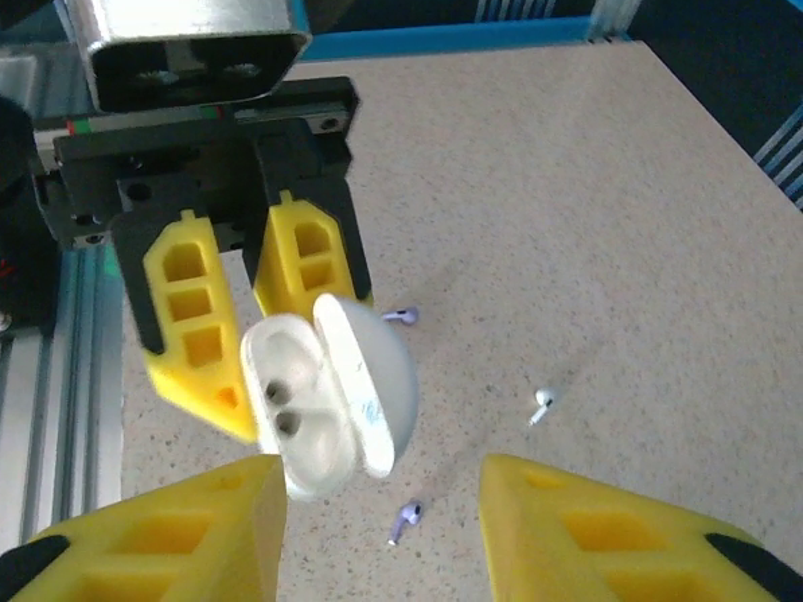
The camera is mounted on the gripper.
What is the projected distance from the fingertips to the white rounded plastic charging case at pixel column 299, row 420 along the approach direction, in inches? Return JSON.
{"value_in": 1.5}
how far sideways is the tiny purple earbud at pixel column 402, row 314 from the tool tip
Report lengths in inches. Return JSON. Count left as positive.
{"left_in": -0.8}
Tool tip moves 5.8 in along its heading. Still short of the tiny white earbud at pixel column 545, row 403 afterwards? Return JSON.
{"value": true}
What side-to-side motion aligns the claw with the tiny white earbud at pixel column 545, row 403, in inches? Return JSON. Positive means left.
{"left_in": -5.1}
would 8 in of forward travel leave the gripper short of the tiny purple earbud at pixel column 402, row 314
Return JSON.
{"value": true}
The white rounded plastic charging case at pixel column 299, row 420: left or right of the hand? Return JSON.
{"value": "left"}
